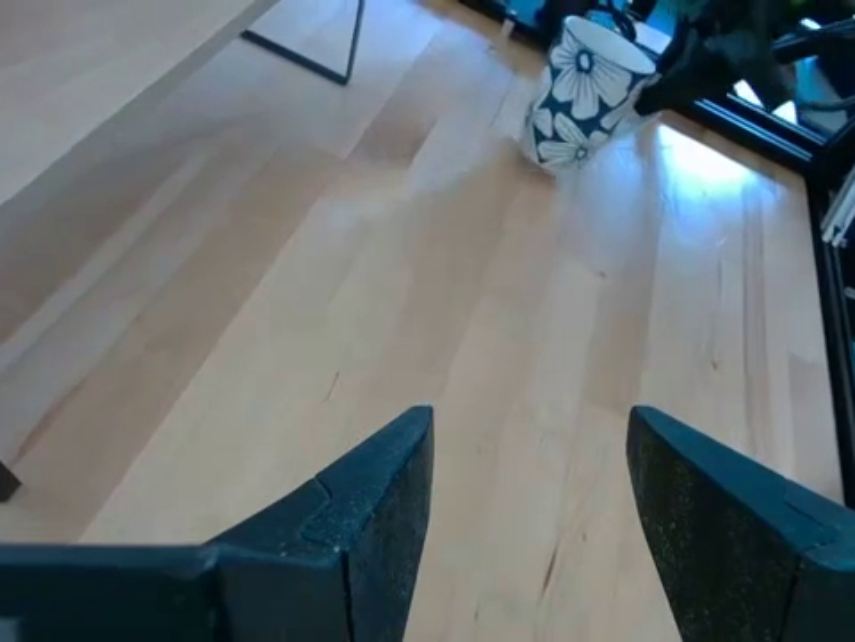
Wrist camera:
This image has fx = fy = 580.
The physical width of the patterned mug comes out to 0.076m.
